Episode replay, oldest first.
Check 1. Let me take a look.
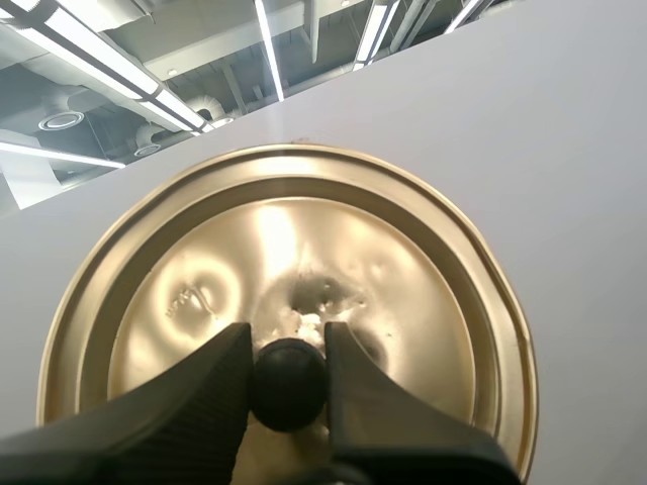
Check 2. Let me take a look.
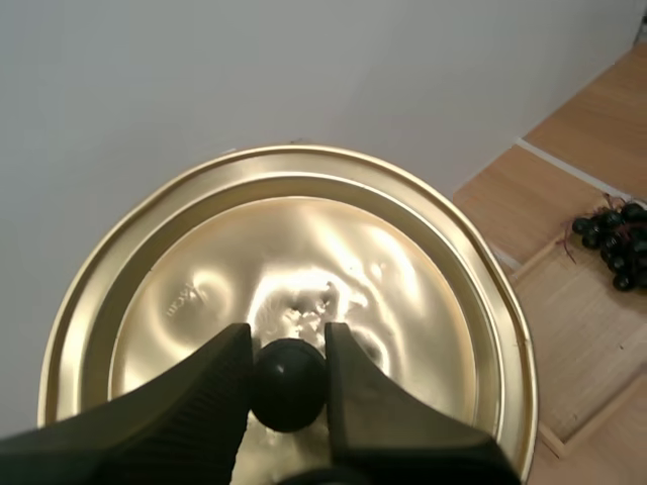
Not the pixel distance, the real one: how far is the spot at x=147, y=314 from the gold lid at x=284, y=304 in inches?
approximately 2.0 inches

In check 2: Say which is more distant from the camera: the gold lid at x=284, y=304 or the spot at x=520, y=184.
the spot at x=520, y=184

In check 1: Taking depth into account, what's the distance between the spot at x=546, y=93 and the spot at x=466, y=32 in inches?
approximately 3.3 inches

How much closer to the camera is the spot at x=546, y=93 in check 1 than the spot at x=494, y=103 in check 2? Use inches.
6.4 inches

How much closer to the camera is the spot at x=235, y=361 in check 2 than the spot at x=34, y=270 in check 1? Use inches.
6.3 inches

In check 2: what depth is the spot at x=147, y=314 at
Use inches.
approximately 5.7 inches

